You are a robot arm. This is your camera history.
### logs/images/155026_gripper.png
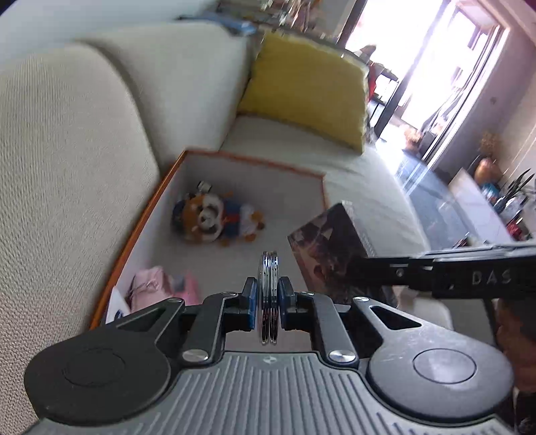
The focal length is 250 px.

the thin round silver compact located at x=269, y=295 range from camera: 4.9in
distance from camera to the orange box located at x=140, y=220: 9.3in
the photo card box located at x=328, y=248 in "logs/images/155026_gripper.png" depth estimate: 7.3in
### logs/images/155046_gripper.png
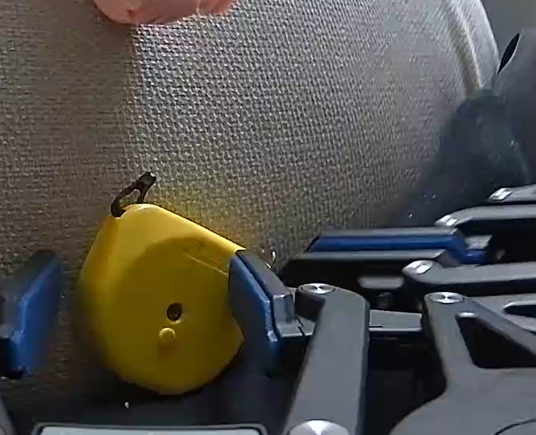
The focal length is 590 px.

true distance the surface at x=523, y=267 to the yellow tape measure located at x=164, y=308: 3.5in
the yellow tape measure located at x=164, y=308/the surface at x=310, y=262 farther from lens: The surface at x=310, y=262
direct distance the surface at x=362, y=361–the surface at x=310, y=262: 3.5in
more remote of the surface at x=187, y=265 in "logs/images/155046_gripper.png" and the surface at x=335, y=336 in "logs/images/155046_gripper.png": The surface at x=187, y=265 in "logs/images/155046_gripper.png"
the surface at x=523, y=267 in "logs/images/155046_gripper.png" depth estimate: 5.5in
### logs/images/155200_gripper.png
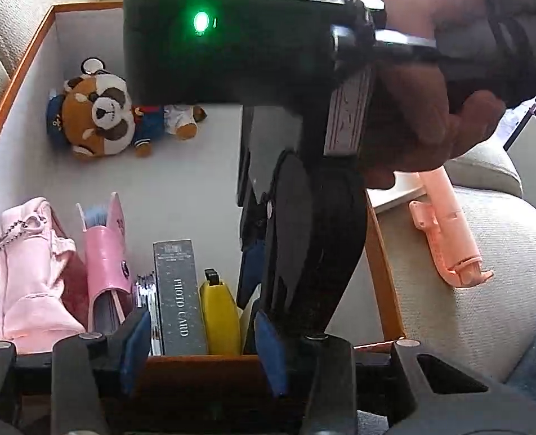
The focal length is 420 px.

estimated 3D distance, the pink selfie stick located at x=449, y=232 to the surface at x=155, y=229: 10.1in
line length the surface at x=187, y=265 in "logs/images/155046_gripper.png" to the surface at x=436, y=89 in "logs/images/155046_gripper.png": 7.1in
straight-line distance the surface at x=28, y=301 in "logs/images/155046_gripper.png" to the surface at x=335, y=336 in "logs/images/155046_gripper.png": 2.1in
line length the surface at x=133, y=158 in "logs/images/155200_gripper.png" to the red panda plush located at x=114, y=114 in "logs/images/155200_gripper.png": 1.9in
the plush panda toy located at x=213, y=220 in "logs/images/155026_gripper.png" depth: 13.8in
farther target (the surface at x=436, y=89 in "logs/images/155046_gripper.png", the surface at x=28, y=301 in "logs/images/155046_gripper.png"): The surface at x=436, y=89 in "logs/images/155046_gripper.png"
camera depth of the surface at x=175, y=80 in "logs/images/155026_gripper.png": 11.9in
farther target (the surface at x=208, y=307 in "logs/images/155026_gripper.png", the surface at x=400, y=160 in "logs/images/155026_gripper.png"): The surface at x=400, y=160 in "logs/images/155026_gripper.png"
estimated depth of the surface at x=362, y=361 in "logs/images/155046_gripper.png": 3.4in
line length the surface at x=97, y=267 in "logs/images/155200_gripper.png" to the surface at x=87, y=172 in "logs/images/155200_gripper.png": 6.0in
